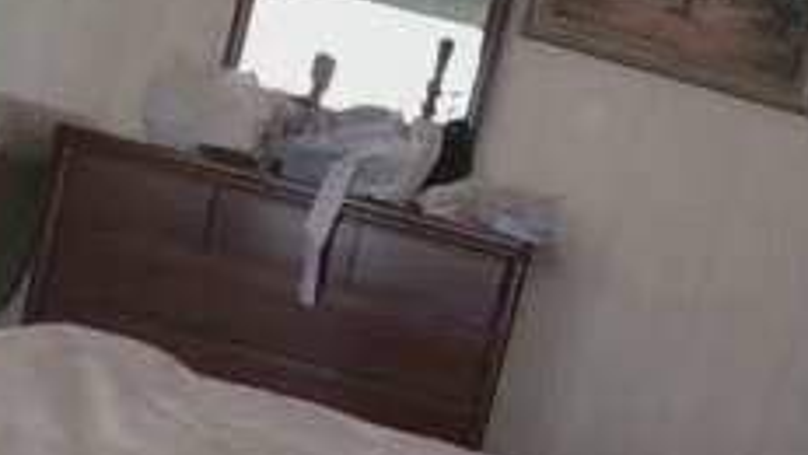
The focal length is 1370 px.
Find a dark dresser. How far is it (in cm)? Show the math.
Location: (173, 250)
Endpoints: (46, 224), (506, 346)
Apparent size = sqrt((506 - 46)**2 + (346 - 224)**2) = 476 px
Physical size ~ 114.7 cm
Distance from the camera = focal length * physical size / apparent size = 1370 * 114.7 / 476 = 330.1 cm
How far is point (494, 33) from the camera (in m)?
3.600
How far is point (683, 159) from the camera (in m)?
3.651
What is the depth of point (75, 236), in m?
3.296
